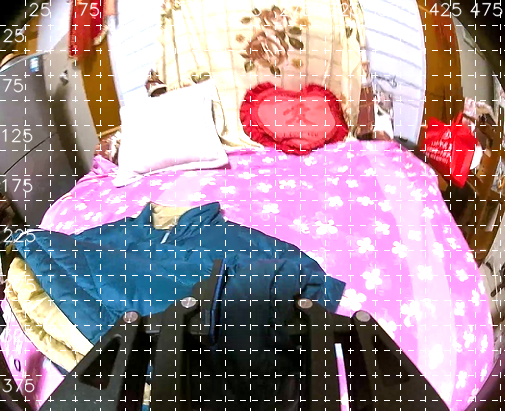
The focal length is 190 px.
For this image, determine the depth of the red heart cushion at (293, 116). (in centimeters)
around 66.9 cm

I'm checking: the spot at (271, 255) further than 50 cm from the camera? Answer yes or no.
no

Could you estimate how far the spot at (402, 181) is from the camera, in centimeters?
around 41.5 cm

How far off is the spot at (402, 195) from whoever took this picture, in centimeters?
around 38.5 cm

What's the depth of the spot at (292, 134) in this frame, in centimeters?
around 67.4 cm

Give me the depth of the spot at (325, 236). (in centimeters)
around 33.6 cm

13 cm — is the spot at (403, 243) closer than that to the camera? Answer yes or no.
no

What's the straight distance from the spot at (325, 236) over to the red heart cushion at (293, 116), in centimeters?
around 54.2 cm

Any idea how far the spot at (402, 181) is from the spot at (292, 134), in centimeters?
around 43.1 cm

